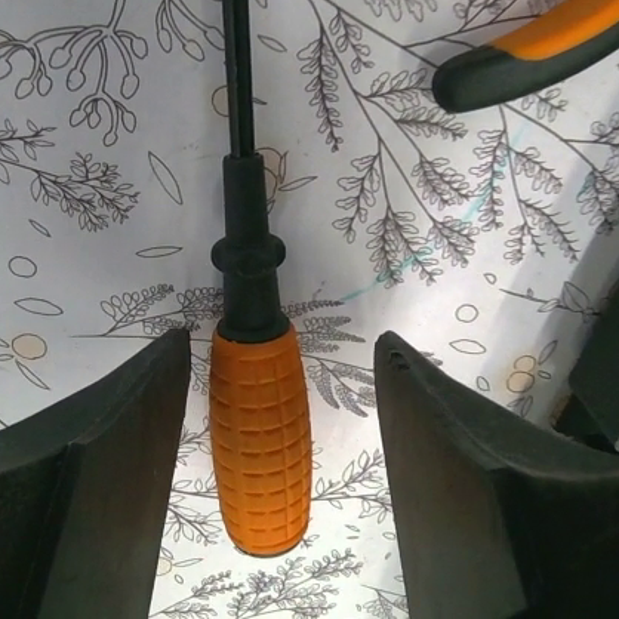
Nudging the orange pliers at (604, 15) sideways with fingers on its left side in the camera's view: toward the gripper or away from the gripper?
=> away from the gripper
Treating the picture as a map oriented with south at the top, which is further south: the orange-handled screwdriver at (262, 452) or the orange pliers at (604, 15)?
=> the orange pliers
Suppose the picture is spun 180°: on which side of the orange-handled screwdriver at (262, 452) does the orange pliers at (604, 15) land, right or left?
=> left
